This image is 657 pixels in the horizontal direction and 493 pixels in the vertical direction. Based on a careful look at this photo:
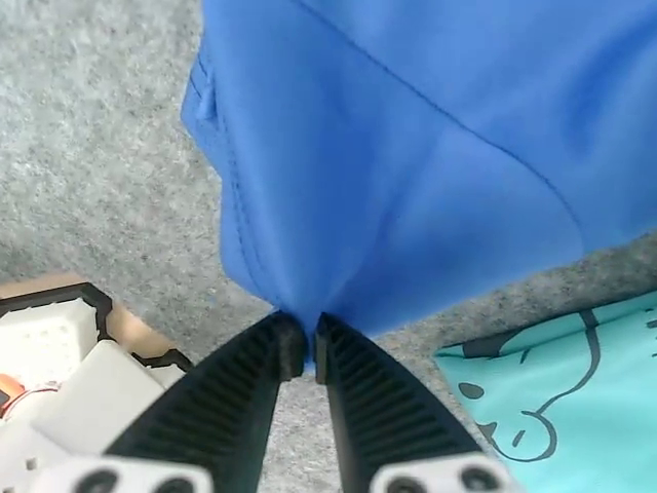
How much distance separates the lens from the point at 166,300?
21.7 cm

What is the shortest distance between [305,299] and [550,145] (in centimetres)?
9.1

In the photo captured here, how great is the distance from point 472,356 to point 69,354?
18.7cm

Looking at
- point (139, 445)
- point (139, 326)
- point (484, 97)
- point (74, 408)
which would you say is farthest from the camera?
point (139, 326)

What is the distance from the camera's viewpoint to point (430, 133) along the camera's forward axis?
0.494 feet

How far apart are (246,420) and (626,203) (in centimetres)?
13.9

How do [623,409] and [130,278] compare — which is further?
[130,278]

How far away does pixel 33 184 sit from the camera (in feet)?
0.641

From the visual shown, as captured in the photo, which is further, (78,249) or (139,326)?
(139,326)

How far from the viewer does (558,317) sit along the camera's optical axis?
0.599 ft

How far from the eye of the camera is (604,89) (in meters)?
0.138

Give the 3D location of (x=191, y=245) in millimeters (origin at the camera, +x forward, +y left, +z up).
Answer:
(200, 64, 0)

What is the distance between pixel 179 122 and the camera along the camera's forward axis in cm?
17.1

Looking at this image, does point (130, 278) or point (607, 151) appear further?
point (130, 278)

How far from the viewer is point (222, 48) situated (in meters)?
0.123

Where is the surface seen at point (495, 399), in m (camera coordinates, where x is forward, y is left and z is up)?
(0.196, -0.066, -0.064)

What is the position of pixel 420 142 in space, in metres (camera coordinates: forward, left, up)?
(0.152, -0.027, 0.034)

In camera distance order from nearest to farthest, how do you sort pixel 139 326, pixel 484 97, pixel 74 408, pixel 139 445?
1. pixel 139 445
2. pixel 484 97
3. pixel 74 408
4. pixel 139 326

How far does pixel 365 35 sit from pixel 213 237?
103 millimetres

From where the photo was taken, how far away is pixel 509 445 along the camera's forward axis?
20.6cm

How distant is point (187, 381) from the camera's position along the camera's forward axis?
97mm

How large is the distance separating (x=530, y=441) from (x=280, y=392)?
120 millimetres

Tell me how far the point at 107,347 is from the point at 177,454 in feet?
0.466
